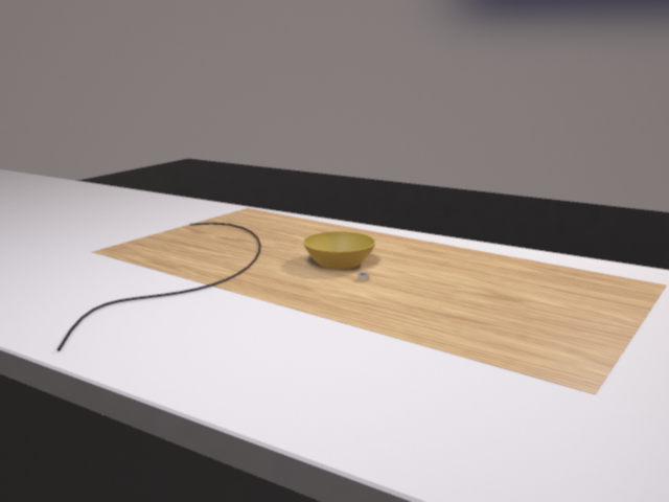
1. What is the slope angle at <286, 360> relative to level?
0°
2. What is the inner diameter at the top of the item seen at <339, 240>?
0.085 m
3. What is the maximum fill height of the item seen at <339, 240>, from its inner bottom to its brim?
0.022 m
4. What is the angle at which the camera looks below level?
17°
